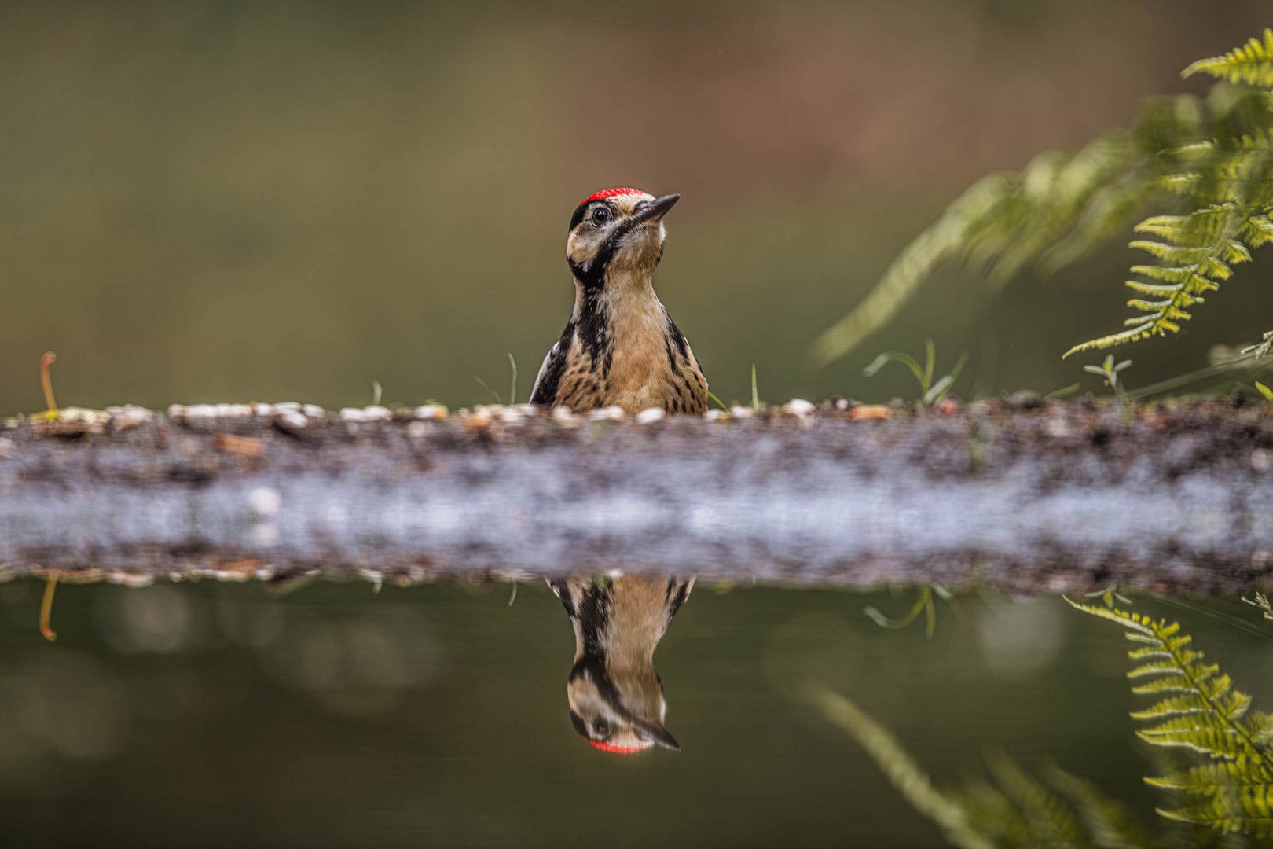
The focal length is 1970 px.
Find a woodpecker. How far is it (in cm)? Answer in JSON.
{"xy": [620, 316], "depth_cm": 93.6}
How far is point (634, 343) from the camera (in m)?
0.929
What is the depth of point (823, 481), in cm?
74.4
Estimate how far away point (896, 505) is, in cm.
72.7
